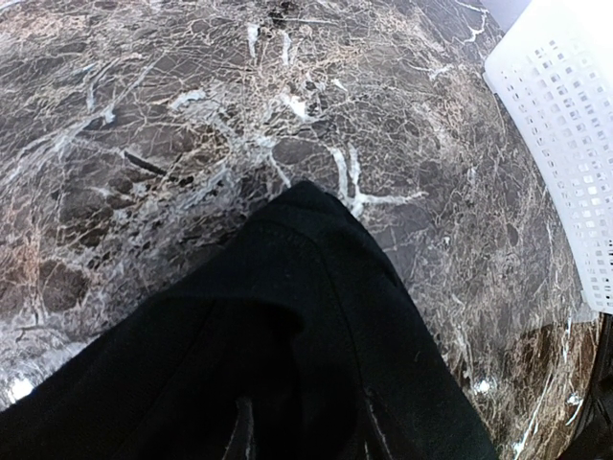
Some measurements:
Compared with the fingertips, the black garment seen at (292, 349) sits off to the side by 0.004 m left.
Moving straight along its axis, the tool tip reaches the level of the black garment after 0.017 m.
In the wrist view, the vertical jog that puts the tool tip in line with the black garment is 0.009 m up.
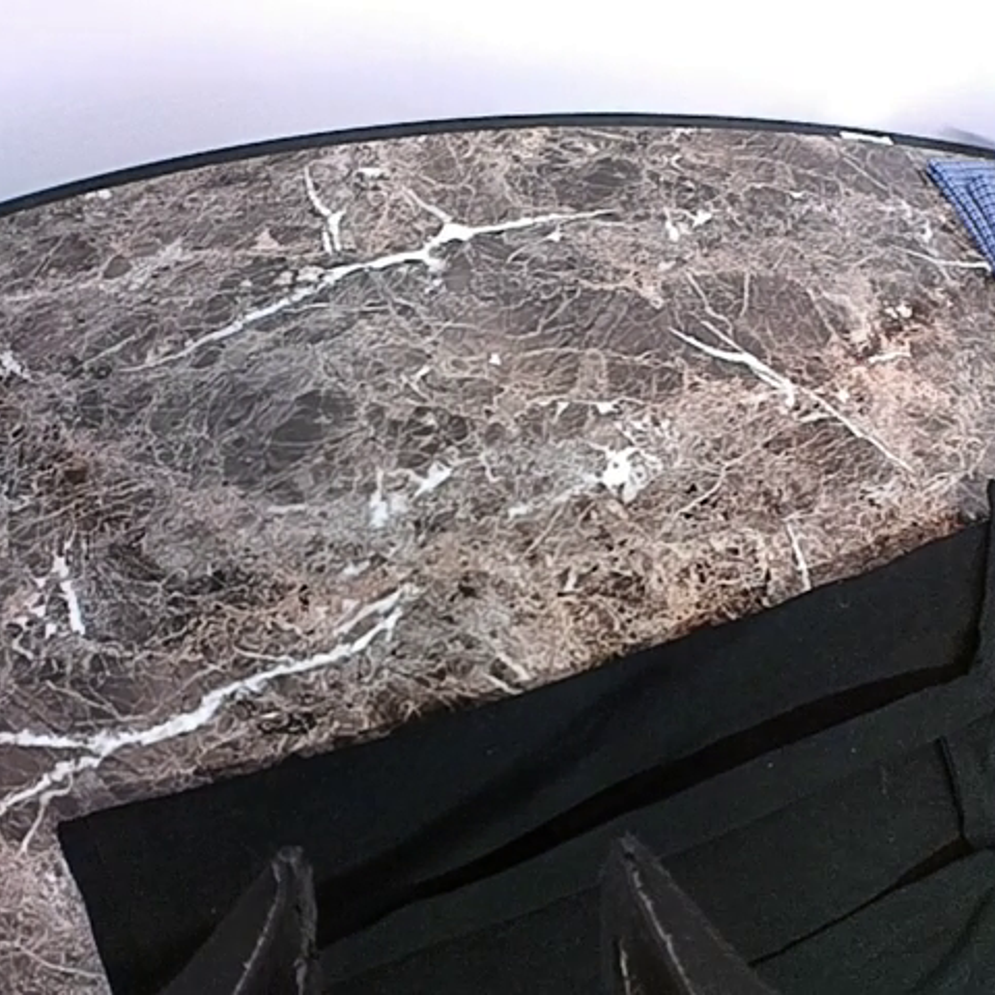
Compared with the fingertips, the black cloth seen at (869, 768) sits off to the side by 0.207 m right.
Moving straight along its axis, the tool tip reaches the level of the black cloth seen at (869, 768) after 0.152 m.
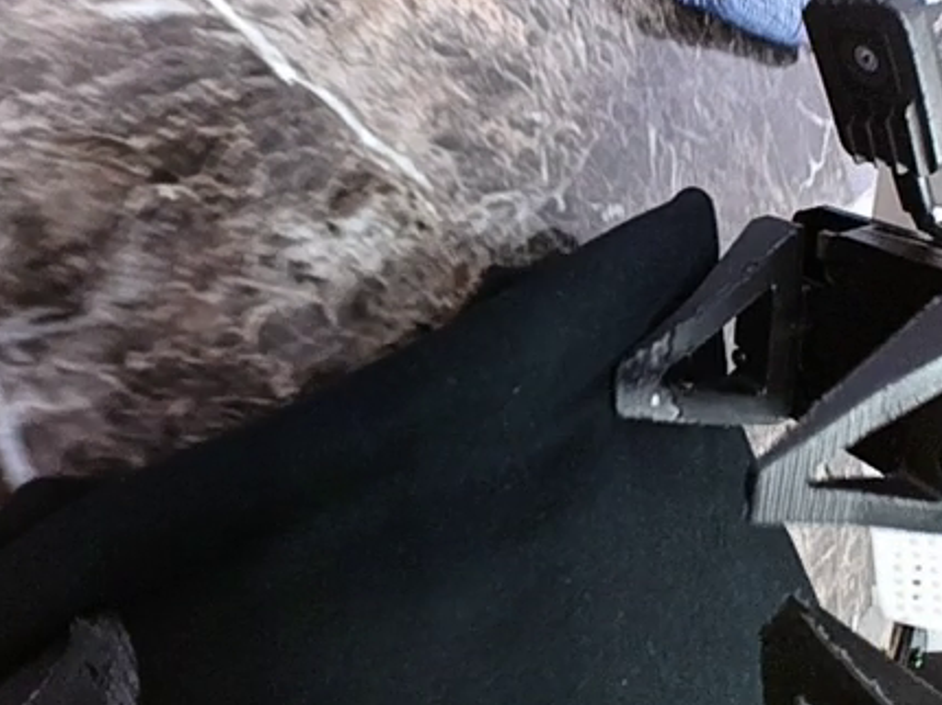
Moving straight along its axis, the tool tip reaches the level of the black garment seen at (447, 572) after 0.042 m.
